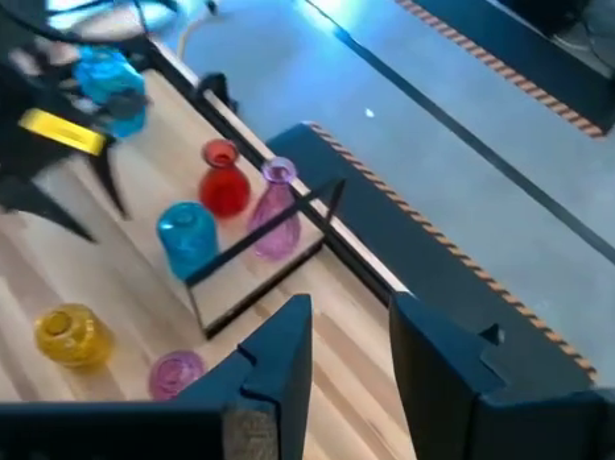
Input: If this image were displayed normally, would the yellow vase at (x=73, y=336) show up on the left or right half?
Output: Left
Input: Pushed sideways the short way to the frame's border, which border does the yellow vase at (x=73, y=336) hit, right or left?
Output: Left
